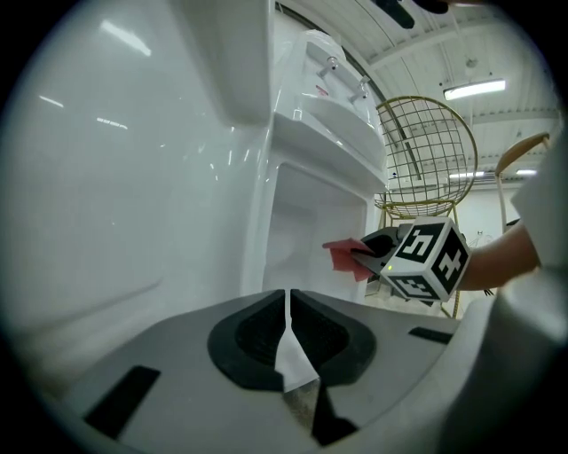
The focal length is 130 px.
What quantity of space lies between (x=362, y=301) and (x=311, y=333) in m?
0.281

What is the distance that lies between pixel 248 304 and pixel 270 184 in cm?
13.2

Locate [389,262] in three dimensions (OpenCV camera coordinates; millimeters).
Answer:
(130, 47, 140)

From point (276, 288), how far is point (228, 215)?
30.0 cm

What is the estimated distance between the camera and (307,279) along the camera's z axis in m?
0.392

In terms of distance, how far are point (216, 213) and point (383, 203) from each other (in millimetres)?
547

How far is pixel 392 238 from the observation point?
18.9cm

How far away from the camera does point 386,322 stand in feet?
0.163

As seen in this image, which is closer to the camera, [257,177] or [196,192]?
[196,192]

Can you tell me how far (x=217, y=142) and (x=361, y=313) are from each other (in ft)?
0.508

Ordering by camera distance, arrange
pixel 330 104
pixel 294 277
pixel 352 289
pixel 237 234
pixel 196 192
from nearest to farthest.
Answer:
pixel 196 192 < pixel 237 234 < pixel 330 104 < pixel 352 289 < pixel 294 277

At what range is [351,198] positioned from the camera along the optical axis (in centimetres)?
27.3

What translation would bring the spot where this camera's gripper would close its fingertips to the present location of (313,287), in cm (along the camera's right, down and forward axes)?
(7.8, 13.6, 26.9)

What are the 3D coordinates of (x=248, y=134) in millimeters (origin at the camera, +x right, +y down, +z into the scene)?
(-34, -87, 110)

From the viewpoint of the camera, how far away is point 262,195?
154 mm

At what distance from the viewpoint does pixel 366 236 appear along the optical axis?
0.249 m

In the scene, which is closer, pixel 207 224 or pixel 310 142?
pixel 207 224

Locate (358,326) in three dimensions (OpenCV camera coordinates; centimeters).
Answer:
(3.6, 5.0, 5.1)

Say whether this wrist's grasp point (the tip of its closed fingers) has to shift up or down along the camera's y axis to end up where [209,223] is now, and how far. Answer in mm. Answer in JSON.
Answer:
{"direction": "up", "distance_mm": 55}

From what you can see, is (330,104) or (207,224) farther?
(330,104)

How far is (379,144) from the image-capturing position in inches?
7.20

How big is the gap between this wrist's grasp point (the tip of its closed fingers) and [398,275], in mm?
118

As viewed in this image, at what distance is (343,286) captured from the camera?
30.1cm

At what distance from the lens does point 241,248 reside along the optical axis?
10.8 cm

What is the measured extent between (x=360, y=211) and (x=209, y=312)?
0.327 meters

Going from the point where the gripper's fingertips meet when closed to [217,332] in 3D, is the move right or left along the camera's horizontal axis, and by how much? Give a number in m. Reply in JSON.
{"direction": "left", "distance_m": 0.040}

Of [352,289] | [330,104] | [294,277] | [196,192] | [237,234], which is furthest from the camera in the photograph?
[294,277]
